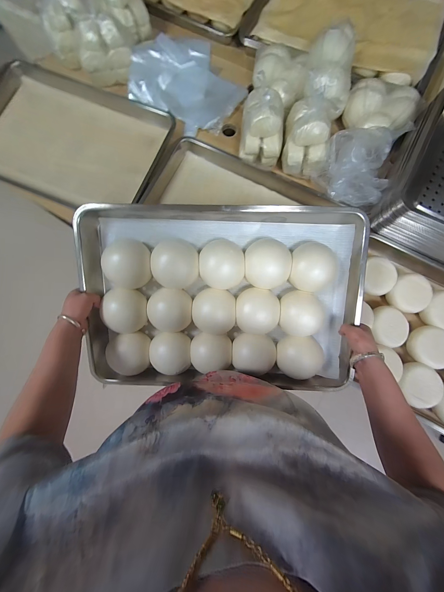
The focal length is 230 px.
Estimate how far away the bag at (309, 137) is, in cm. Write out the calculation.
Edges: (312, 97), (301, 178)
Physical size ~ 22.7 cm
Apparent size = sqrt((312 - 301)**2 + (178 - 97)**2) = 82 px
Depth = focal length * physical size / apparent size = 230 * 22.7 / 82 = 63.7 cm
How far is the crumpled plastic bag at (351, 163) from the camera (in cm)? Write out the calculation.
Edges: (356, 128), (356, 207)
Physical size ~ 21.2 cm
Apparent size = 207 - 128 = 79 px
Depth = focal length * physical size / apparent size = 230 * 21.2 / 79 = 61.7 cm
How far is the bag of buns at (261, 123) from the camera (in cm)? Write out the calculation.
Edges: (266, 87), (259, 165)
Physical size ~ 21.9 cm
Apparent size = sqrt((266 - 259)**2 + (165 - 87)**2) = 78 px
Depth = focal length * physical size / apparent size = 230 * 21.9 / 78 = 64.6 cm
